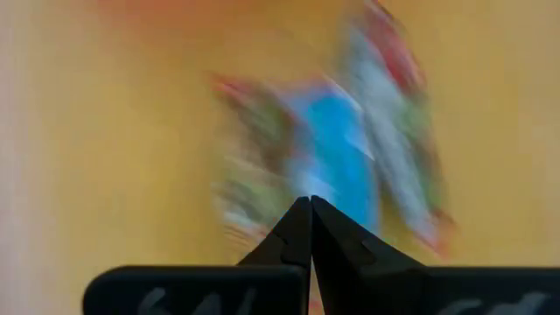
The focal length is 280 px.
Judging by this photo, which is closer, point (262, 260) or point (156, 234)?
point (262, 260)

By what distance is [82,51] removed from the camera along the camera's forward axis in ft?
0.553

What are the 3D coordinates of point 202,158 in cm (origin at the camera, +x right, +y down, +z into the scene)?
(-4.6, 0.0, 16.5)

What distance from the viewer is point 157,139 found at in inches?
6.60

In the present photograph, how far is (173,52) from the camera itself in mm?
168

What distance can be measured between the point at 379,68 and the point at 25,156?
8.49 inches

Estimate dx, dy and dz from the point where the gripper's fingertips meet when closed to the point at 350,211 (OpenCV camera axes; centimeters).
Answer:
(2.6, 0.9, 4.1)

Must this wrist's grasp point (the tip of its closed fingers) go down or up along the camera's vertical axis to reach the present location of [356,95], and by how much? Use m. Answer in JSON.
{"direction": "up", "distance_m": 0.054}

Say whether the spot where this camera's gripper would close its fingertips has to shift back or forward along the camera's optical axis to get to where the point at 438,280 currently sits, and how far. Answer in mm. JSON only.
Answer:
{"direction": "back", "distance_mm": 75}

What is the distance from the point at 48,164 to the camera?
6.64 inches

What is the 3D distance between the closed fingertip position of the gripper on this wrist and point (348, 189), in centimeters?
4.9

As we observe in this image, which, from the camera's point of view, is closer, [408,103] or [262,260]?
[262,260]

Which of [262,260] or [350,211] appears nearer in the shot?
[262,260]

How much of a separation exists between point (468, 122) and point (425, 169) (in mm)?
40

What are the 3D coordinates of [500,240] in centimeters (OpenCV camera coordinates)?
(12.6, 4.7, 16.1)

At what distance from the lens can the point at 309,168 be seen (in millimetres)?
152

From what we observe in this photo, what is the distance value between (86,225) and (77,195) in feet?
0.061

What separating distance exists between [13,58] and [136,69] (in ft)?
0.247

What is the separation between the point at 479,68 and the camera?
16.8 centimetres

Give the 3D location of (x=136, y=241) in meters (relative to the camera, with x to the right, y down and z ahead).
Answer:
(-0.086, 0.049, 0.167)

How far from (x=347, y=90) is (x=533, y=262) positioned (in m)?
0.145

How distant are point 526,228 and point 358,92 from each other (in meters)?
0.126

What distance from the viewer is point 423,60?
0.166 metres

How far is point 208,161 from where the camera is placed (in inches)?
6.46

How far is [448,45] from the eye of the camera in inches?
6.62
